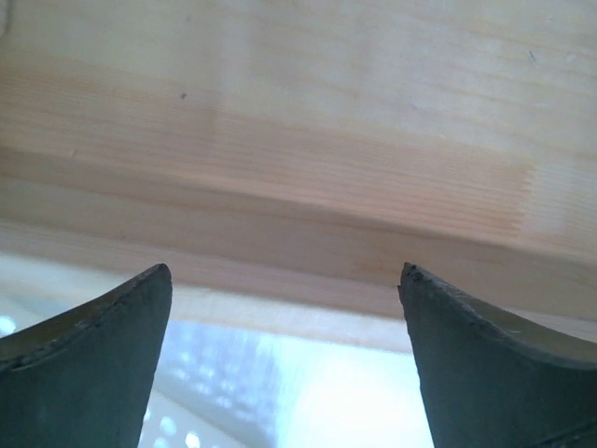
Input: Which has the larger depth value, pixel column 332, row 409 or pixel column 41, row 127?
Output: pixel column 332, row 409
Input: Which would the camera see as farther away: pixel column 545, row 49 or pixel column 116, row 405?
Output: pixel column 545, row 49
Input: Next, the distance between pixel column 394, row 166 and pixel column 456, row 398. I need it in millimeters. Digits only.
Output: 126
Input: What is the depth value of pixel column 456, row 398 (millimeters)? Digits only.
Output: 100
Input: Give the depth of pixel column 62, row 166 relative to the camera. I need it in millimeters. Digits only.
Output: 187
